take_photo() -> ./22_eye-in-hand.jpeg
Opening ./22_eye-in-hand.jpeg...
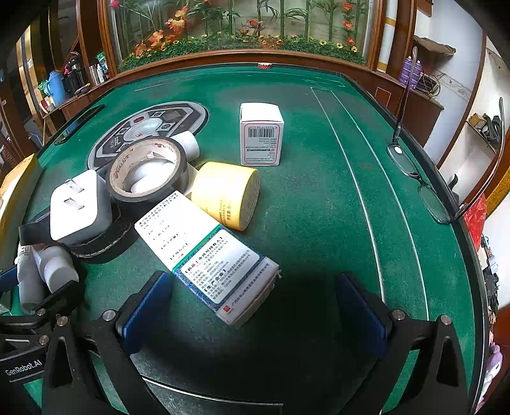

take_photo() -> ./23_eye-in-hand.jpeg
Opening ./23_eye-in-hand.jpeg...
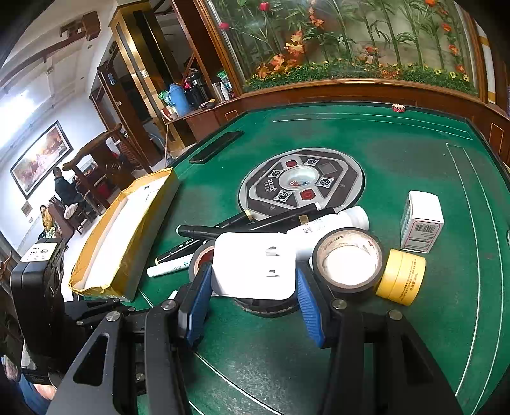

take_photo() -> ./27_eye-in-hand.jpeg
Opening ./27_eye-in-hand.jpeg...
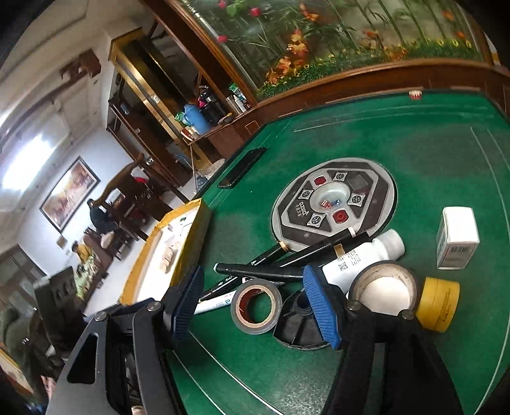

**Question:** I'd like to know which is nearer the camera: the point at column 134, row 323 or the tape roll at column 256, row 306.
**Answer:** point at column 134, row 323

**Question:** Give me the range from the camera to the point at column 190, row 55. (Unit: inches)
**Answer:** 46.0

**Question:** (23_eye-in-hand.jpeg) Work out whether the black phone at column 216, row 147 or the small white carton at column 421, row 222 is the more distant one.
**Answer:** black phone

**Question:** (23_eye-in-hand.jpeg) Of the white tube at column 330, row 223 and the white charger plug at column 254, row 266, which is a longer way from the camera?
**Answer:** white tube

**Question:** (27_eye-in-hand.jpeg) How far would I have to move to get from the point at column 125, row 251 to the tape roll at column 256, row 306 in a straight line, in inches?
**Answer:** 159.9

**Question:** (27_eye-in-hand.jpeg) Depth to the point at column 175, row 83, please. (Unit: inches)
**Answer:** 70.2

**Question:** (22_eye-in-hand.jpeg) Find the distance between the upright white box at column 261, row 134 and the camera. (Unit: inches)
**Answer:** 5.7

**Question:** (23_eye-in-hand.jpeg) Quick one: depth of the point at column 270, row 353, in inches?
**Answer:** 5.1

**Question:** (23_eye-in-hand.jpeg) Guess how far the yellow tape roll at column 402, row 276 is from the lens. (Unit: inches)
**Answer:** 4.0

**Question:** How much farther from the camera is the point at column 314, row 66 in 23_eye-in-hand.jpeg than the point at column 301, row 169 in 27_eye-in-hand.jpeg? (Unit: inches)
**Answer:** 23.2

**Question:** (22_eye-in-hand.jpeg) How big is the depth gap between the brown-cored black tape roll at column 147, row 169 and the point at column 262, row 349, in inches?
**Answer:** 1.8

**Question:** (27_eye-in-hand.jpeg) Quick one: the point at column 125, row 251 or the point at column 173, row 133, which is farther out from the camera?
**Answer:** point at column 125, row 251

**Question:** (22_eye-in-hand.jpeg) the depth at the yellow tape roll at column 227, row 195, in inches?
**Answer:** 4.2

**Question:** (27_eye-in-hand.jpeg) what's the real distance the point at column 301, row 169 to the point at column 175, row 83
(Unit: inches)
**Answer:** 89.1

